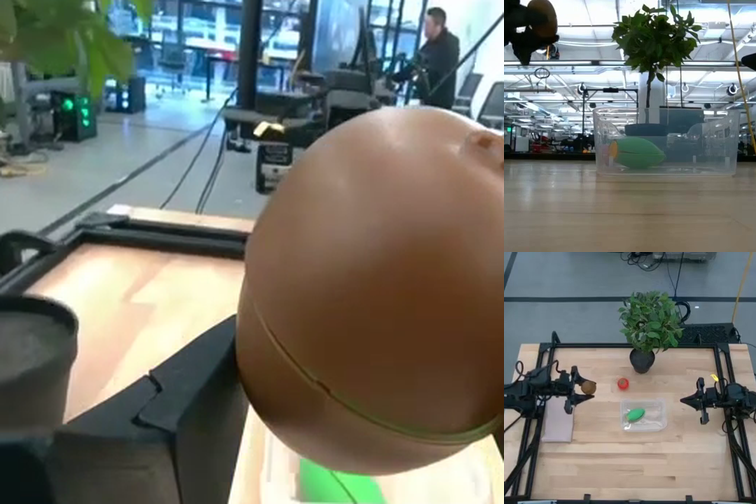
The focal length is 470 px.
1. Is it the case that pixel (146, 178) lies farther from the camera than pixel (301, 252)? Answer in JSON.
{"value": true}
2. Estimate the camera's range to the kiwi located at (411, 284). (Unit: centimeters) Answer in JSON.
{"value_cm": 6}
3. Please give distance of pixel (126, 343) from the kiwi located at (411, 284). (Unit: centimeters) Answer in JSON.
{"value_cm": 49}
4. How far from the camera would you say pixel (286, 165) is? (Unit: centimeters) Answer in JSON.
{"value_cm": 51}
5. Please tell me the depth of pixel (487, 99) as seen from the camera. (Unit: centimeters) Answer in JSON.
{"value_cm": 463}
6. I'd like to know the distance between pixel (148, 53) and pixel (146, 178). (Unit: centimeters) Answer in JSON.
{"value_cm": 215}
